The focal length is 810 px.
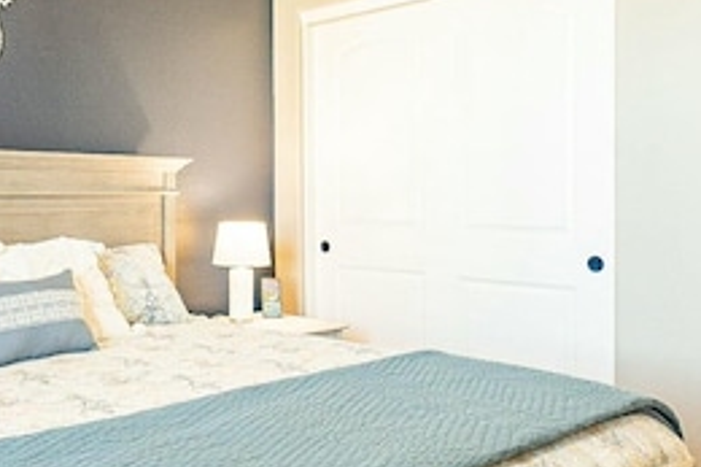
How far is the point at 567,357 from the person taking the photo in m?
3.27

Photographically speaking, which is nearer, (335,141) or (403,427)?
(403,427)

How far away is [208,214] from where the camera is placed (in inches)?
153

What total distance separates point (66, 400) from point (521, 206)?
2.09m

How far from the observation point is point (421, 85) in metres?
3.64

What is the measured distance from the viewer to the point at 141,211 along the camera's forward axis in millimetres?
3418

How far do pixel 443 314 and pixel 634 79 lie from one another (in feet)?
4.05

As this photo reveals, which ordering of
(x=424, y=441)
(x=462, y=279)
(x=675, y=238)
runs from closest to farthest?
(x=424, y=441) < (x=675, y=238) < (x=462, y=279)

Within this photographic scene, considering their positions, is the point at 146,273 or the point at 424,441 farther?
the point at 146,273

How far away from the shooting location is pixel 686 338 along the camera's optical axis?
2.98 metres

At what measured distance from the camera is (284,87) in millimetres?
4130

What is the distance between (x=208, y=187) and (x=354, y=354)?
1.69 metres

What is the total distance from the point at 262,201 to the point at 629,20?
192 centimetres

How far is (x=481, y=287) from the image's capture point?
351 cm

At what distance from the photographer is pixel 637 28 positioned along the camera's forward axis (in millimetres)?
3030

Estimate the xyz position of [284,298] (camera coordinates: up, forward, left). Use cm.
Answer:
(-33, 419, 36)

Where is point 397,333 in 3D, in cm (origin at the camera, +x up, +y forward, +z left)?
(-45, 379, -19)

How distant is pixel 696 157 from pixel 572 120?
1.53ft

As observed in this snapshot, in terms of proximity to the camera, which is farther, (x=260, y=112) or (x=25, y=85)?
(x=260, y=112)

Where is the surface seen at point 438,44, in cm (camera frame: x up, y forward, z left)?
(82, 358, -36)

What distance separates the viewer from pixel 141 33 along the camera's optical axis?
138 inches

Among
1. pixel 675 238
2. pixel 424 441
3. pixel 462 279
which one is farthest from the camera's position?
pixel 462 279

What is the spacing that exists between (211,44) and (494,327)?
1.84m
